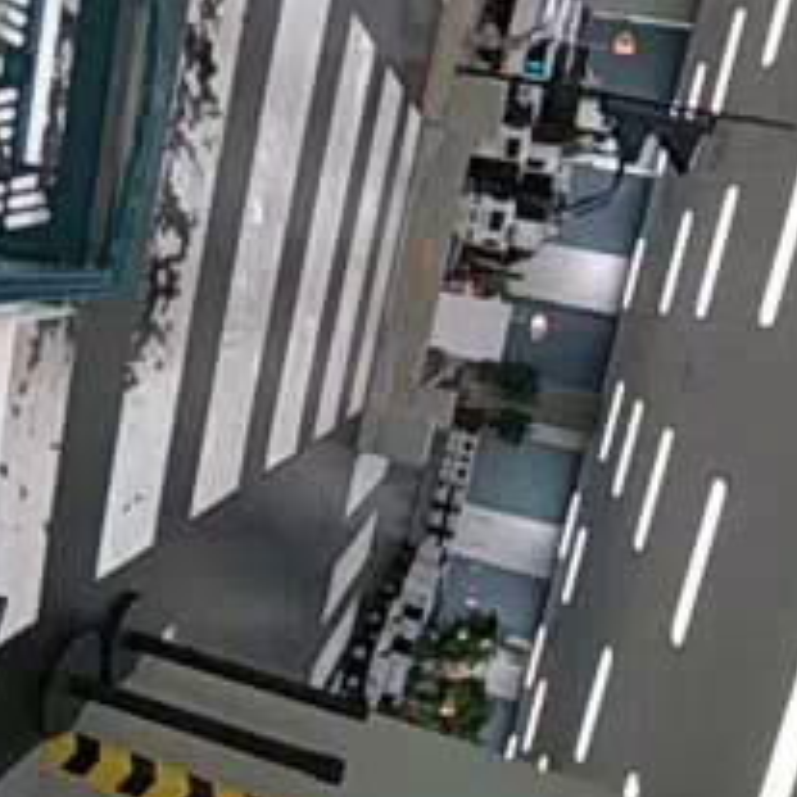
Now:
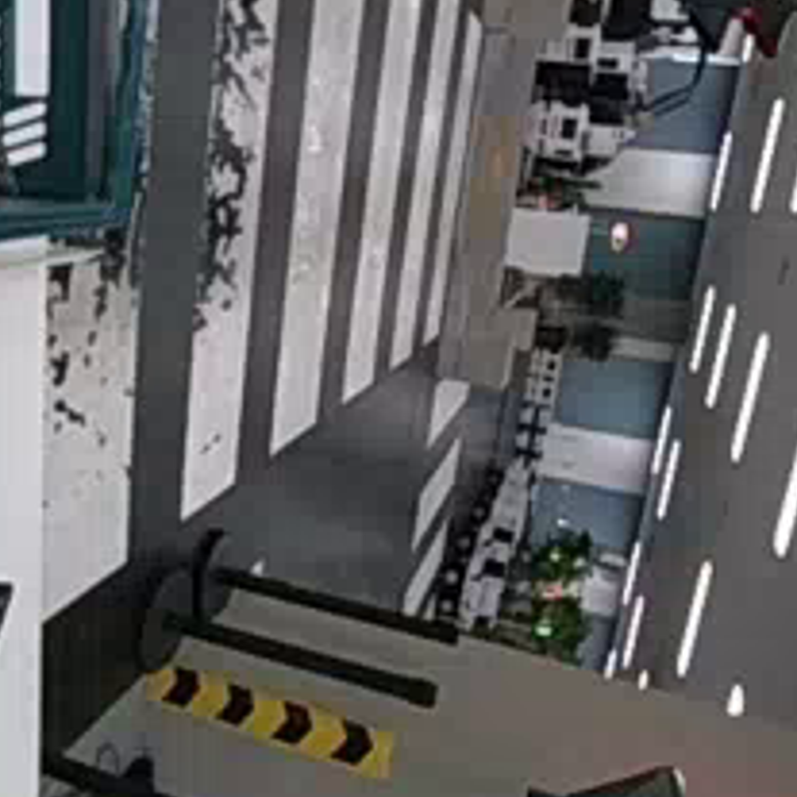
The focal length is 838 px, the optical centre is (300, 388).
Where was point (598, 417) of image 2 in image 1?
[509, 500]
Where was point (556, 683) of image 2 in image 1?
[459, 764]
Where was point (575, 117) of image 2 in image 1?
[503, 210]
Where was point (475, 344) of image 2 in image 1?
[396, 421]
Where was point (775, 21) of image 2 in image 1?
[687, 141]
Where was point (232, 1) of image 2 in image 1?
[190, 73]
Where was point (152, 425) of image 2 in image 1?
[75, 481]
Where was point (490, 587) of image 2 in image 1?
[397, 664]
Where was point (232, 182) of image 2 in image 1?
[175, 246]
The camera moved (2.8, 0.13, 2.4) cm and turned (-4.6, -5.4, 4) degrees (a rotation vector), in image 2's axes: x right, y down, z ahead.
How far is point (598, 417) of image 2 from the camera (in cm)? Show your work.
Match in image 1: (509, 500)
Lens distortion: small
Corrected for the turn = (509, 500) rotated by (4.6, 5.4, -4) degrees = (599, 416)
Parallax in x = 599 - 598 = 1 px, too small to triangulate
Estimated depth ≈ 1389.2 cm
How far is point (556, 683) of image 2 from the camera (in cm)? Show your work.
Match in image 1: (459, 764)
Lens distortion: small
Corrected for the turn = (459, 764) rotated by (4.6, 5.4, -4) degrees = (560, 679)
Parallax in x = 560 - 556 = 4 px, too small to triangulate
Estimated depth ≈ 288.3 cm
